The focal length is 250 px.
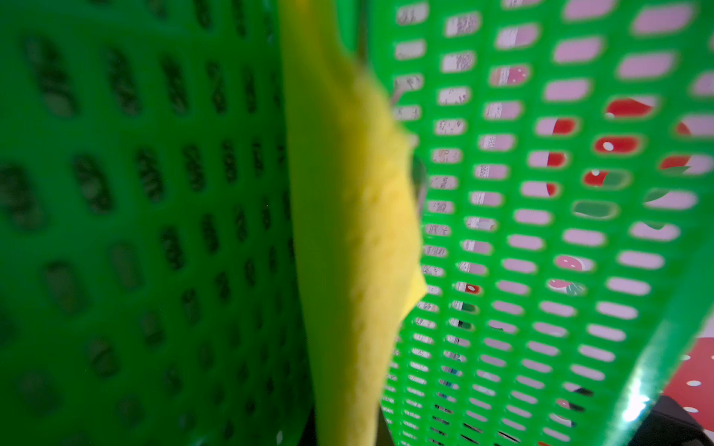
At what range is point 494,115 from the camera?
6.3 cm

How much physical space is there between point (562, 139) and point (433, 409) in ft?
0.35

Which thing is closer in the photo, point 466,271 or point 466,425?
point 466,271

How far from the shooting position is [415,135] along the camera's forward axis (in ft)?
0.24

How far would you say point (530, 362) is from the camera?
0.09 m

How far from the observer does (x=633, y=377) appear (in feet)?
0.24

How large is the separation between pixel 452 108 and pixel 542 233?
40 mm

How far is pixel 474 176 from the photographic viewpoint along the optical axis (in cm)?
6.9

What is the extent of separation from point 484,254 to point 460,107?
0.04 m

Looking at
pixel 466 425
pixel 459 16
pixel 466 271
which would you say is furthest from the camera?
pixel 466 425

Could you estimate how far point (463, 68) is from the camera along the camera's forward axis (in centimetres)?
6.1

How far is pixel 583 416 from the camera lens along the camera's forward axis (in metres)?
0.08

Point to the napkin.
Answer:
(348, 231)

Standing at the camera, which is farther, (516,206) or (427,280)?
(427,280)

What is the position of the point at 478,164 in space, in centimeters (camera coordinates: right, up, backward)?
(3.6, 1.8, -6.8)

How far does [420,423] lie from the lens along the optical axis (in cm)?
11.6

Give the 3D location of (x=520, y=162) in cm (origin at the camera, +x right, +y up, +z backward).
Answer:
(4.4, 1.7, -6.4)
